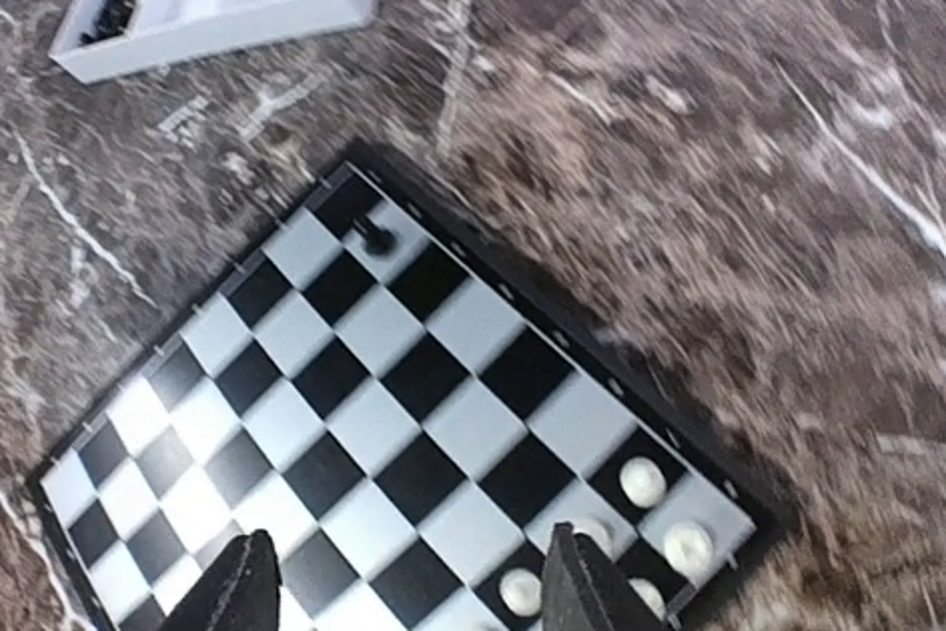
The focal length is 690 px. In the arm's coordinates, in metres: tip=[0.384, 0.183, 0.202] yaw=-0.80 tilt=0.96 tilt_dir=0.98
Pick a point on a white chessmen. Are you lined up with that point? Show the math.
White chessmen: at (642, 479)
Going straight down, the gripper lands at: (551, 553)
Gap right in the image ≈ 0.039 m
Gap up in the image ≈ 0.026 m
Image right, in the arm's axes = (cos(yaw), sin(yaw)) = (cos(-0.80), sin(-0.80)) = (0.697, -0.717)
Image up, in the arm's axes = (-sin(yaw), cos(yaw)) = (0.717, 0.697)
Move = gap right · image right + gap up · image up = 0.039 · (0.697, -0.717) + 0.026 · (0.717, 0.697) = (0.046, -0.010) m
Goal = tip + move = (0.384, 0.183) + (0.046, -0.010) = (0.430, 0.173) m
Distance to move = √(0.046² + (-0.010)²) = 0.047 m
Lined up (within 0.02 m)? 0.047 ≥ 0.02, so no
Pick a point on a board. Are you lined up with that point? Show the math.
Board: at (397, 409)
Going straight down, the gripper lands at: (551, 553)
Gap right in the image ≈ -0.061 m
Gap up in the image ≈ 0.065 m
Image right, in the arm's axes = (cos(yaw), sin(yaw)) = (cos(-0.80), sin(-0.80)) = (0.697, -0.717)
Image up, in the arm's axes = (-sin(yaw), cos(yaw)) = (0.717, 0.697)
Move = gap right · image right + gap up · image up = -0.061 · (0.697, -0.717) + 0.065 · (0.717, 0.697) = (0.004, 0.089) m
Goal = tip + move = (0.384, 0.183) + (0.004, 0.089) = (0.388, 0.272) m
Distance to move = √(0.004² + 0.089²) = 0.089 m
Lined up (within 0.02 m)? 0.089 ≥ 0.02, so no
